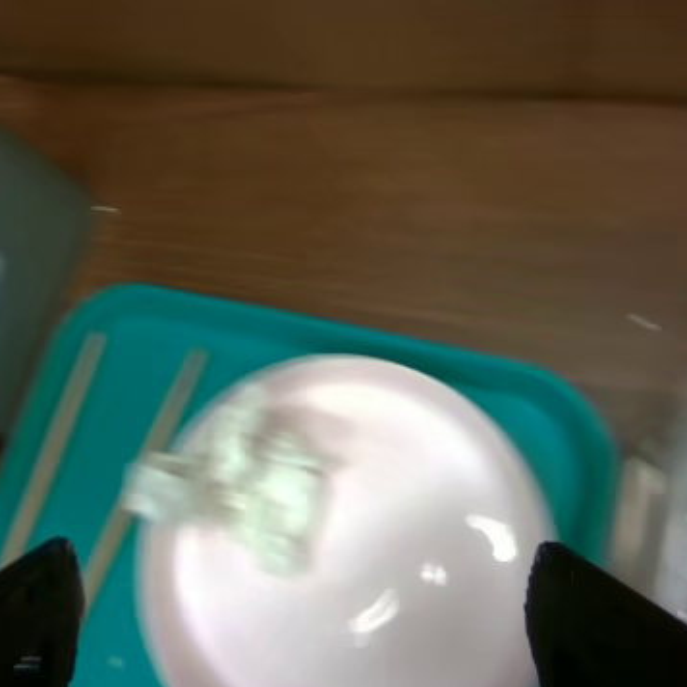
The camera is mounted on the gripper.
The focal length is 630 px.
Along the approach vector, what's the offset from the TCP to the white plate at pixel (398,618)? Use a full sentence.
Moving straight along its axis, the tool tip reaches the level of the white plate at pixel (398,618) after 12.9 centimeters.
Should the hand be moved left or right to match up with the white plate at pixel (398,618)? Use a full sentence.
To reach the white plate at pixel (398,618), the hand has to go right.
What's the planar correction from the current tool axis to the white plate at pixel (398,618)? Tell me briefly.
Go 4.2 centimeters right and 15.3 centimeters down.
